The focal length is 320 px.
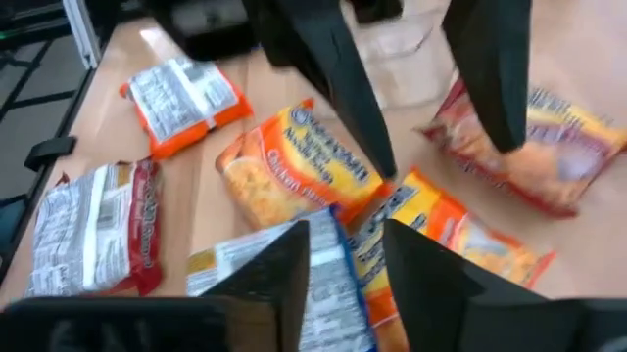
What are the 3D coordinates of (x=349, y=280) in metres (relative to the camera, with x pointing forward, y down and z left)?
(0.191, 0.062, -0.020)

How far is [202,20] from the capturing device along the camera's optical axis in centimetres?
12.8

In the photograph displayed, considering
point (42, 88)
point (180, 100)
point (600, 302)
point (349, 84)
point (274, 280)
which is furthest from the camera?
point (42, 88)

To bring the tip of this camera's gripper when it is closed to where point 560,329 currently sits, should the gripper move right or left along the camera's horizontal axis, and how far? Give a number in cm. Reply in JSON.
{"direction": "right", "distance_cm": 1.9}

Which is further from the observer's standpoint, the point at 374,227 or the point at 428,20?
the point at 428,20

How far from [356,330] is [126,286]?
182mm

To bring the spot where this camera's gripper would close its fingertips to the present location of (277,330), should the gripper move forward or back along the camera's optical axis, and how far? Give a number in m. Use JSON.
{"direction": "back", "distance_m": 0.051}

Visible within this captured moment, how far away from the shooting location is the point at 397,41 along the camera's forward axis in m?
0.376

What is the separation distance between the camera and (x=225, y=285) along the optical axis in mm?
63

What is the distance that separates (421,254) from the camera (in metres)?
0.077

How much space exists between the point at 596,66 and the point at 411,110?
183 mm

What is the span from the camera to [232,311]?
0.117 feet

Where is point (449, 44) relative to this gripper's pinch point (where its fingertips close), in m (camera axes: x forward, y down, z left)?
(0.028, -0.076, -0.048)

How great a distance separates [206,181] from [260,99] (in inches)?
4.52

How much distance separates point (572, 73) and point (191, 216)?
1.280ft

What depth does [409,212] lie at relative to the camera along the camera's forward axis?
0.733 feet

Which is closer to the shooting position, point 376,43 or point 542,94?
point 542,94

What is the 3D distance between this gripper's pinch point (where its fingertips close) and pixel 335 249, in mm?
93

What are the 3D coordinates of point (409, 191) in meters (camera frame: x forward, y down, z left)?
(0.234, 0.010, -0.069)

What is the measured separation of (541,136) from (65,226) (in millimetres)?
386

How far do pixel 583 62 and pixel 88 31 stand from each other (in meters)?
0.621

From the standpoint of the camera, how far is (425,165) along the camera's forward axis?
27.9 centimetres

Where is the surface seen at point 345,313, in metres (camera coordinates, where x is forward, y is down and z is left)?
(0.183, 0.078, -0.017)

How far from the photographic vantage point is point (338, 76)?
0.338 ft

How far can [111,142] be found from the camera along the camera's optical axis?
0.364 metres

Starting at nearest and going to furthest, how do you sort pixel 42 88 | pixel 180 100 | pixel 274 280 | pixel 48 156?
1. pixel 274 280
2. pixel 180 100
3. pixel 48 156
4. pixel 42 88
